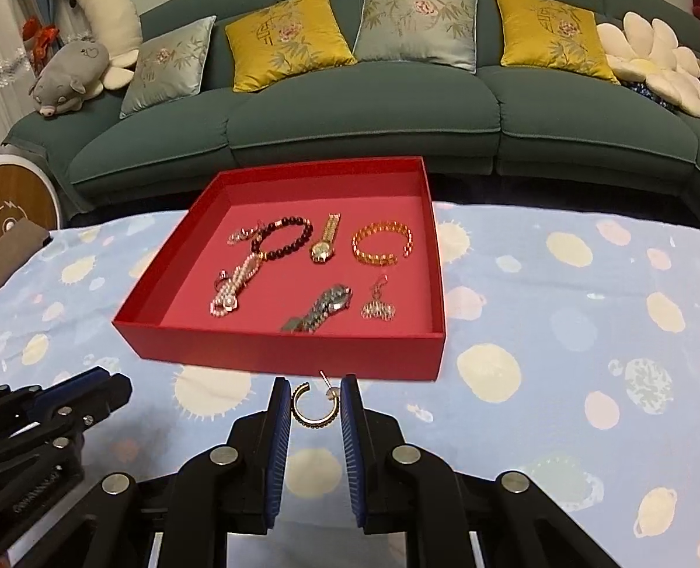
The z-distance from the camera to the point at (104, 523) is 4.4 cm.
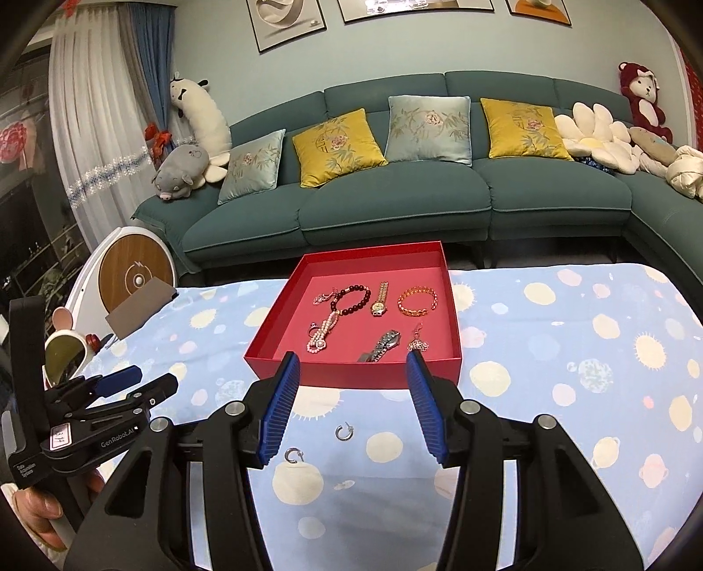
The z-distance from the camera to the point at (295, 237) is 102.2 cm.
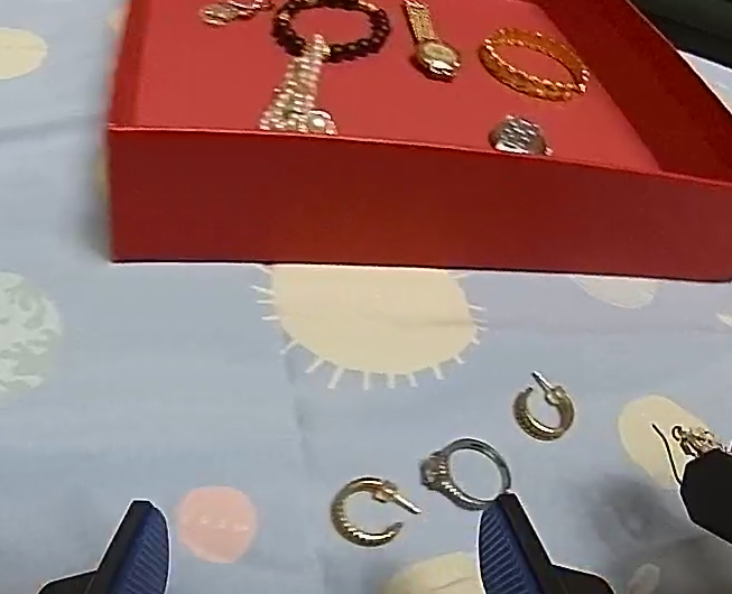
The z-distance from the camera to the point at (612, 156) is 30.2 cm.
